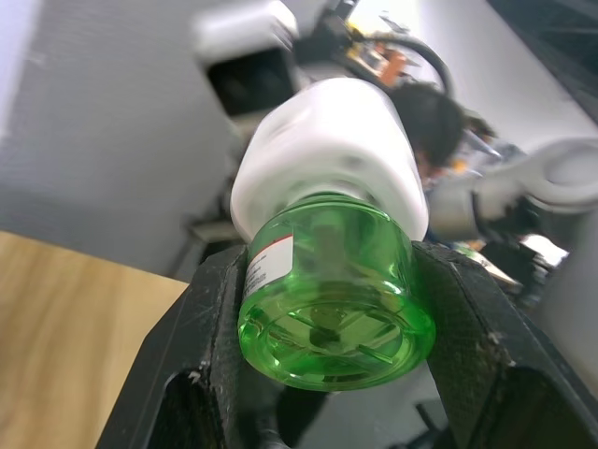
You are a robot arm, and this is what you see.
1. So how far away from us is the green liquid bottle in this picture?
7.0 centimeters
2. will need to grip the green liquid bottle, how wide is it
4.0 centimeters
